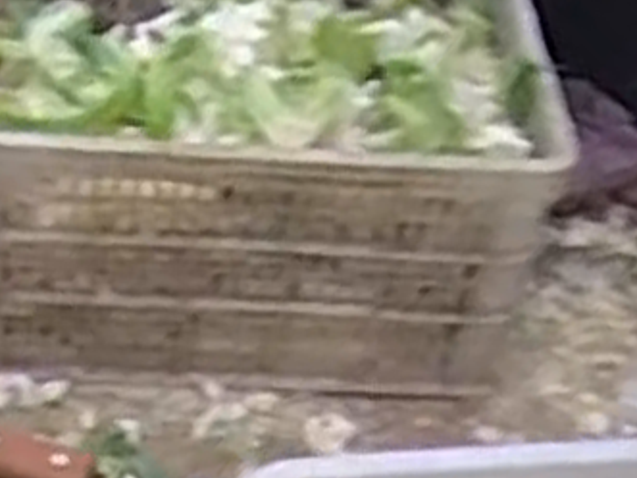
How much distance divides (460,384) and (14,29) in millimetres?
549

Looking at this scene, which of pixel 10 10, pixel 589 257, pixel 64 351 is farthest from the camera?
pixel 589 257

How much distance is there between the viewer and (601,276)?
1564mm

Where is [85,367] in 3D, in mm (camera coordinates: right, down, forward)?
(-210, 115, 1315)

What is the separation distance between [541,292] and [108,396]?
46.8cm

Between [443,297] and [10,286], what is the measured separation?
376 mm

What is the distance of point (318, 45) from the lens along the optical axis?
1299 mm

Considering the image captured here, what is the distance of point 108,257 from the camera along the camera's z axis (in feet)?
4.083

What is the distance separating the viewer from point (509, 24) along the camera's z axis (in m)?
1.398

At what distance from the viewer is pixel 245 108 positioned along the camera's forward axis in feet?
3.980

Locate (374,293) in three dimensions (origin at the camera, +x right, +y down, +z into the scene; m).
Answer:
(0.049, 0.048, 1.300)

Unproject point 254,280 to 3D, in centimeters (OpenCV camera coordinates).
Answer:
(-5.5, 3.6, 128.8)

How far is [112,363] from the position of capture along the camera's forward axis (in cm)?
132.2

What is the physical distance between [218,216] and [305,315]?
14.5cm

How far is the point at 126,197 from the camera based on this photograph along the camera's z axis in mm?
1195

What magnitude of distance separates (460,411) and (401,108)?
0.287m

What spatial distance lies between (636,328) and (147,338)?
0.514m

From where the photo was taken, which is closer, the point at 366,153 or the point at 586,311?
the point at 366,153

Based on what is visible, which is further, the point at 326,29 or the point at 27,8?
the point at 27,8

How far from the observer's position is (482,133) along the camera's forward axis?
1.305m

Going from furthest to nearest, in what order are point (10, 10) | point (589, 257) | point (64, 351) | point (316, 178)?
point (589, 257)
point (10, 10)
point (64, 351)
point (316, 178)

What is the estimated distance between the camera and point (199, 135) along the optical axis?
1.221m
